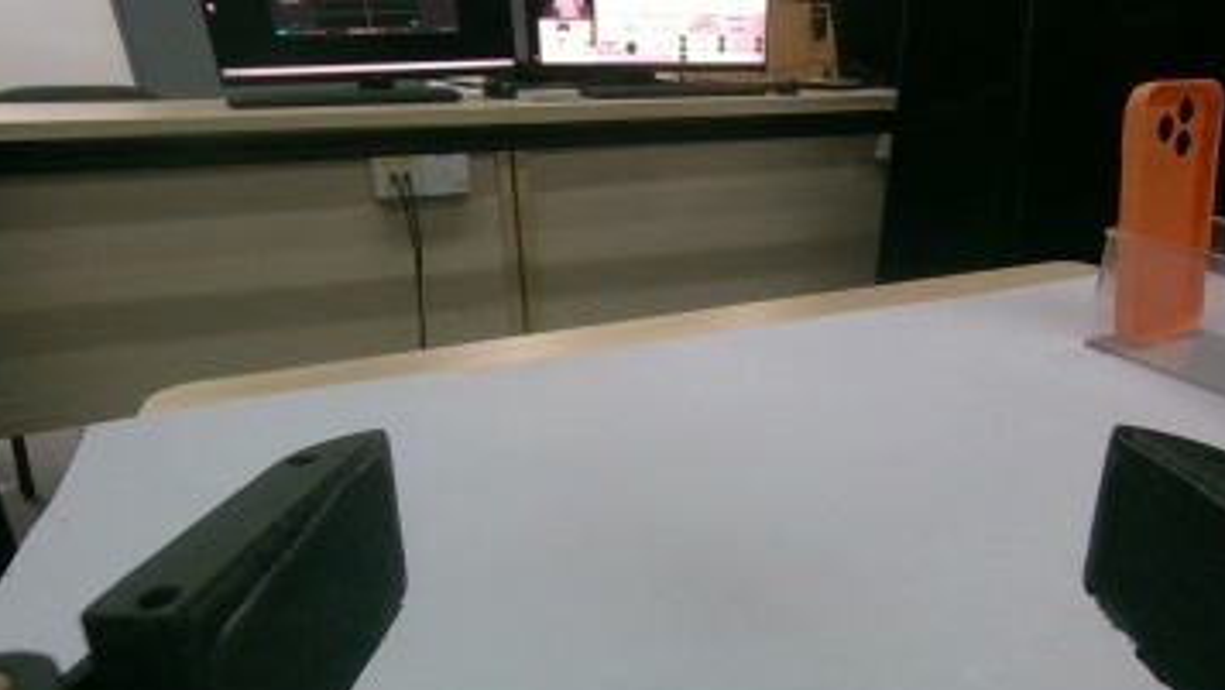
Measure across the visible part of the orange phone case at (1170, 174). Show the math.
Actual size ~ 14.5 cm
Endpoints: (1162, 336), (1175, 79)
Size in pixels = sqrt((1175 - 1162)**2 + (336 - 79)**2) = 257 px
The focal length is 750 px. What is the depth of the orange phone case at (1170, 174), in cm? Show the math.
Depth = focal length * actual size / size in pixels = 750 * 14.5 / 257 = 42.3 cm
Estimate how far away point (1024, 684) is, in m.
0.218
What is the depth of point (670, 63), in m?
1.778
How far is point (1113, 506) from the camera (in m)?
0.089
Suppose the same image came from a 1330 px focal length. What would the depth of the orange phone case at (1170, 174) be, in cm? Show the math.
Depth = focal length * actual size / size in pixels = 1330 * 14.5 / 257 = 75.0 cm
